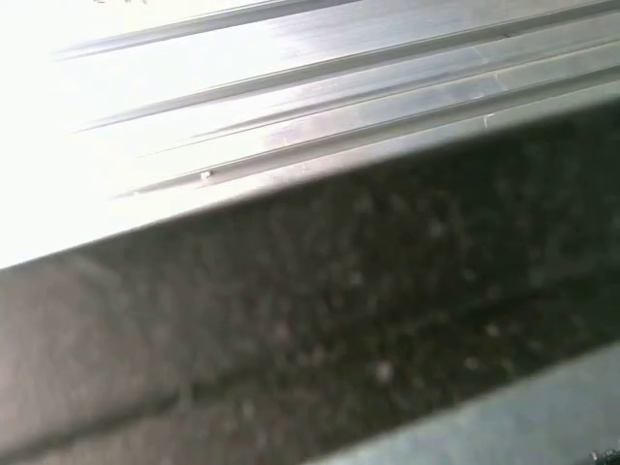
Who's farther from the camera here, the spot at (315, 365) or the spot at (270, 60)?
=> spot at (270, 60)
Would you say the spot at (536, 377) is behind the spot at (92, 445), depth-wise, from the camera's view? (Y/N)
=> Y
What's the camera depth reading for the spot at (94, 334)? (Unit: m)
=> 0.137
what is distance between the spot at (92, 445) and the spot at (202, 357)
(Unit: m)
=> 0.049
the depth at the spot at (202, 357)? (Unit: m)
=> 0.138
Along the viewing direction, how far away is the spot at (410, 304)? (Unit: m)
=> 0.151
